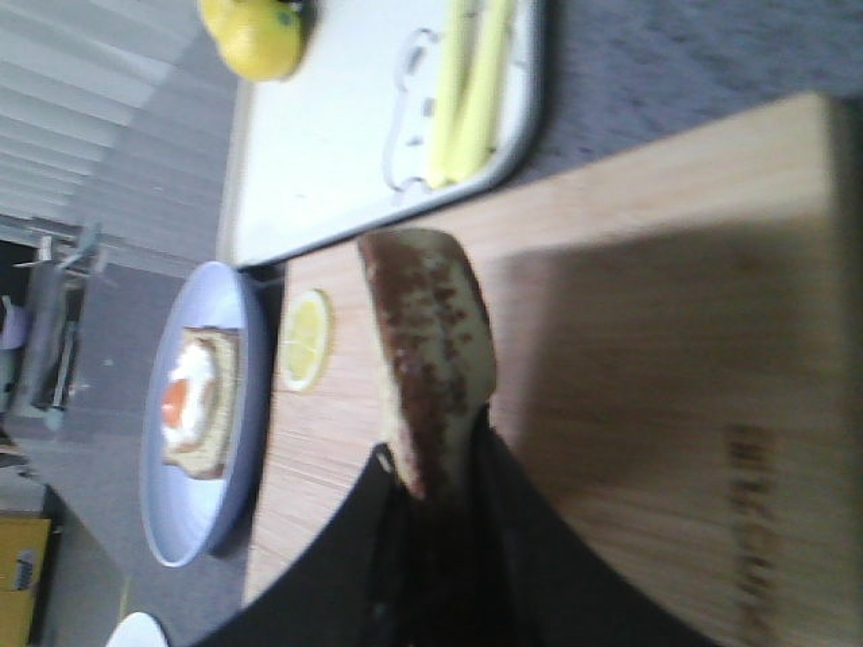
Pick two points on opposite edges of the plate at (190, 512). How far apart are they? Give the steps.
Physical span ≈ 20.8 cm
Edges: (186, 564), (224, 264)
Span in pixels = √((224 − 186)² + (564 − 264)²) = 302 px
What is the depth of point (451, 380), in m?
0.103
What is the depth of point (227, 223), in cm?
57.5
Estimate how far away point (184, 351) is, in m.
0.522
